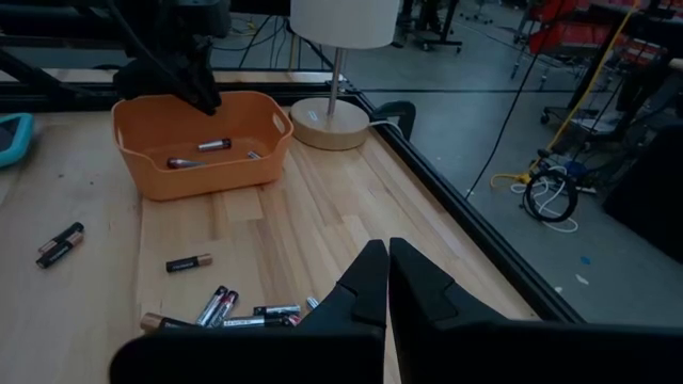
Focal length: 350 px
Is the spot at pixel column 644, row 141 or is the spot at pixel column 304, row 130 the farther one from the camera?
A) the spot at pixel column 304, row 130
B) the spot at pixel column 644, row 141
B
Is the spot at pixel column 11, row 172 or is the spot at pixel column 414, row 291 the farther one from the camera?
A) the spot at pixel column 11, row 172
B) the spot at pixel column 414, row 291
A
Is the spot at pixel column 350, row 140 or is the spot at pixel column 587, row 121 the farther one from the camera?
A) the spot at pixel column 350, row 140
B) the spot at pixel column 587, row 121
B
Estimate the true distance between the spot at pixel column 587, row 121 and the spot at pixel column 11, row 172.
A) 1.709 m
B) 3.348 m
B
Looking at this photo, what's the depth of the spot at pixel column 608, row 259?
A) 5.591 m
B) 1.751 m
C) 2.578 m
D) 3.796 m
B
